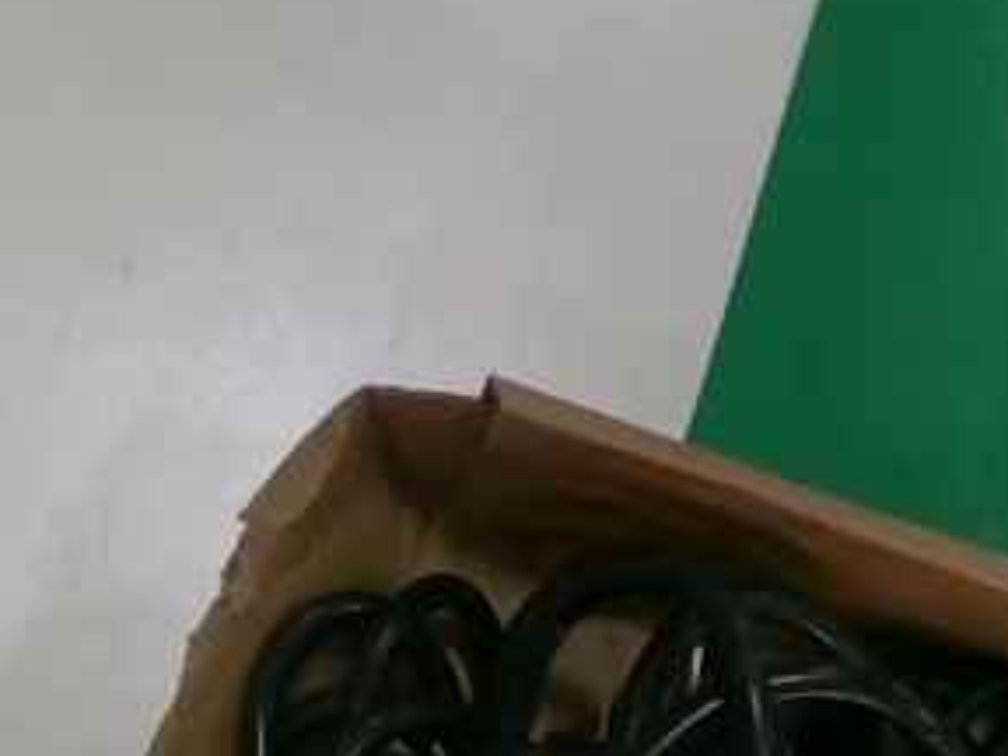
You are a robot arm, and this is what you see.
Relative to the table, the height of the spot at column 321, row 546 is 2.1 centimeters.
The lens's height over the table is 27.3 centimeters.
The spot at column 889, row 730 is 3.8 centimeters above the table.
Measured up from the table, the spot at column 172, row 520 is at 0.0 centimeters.
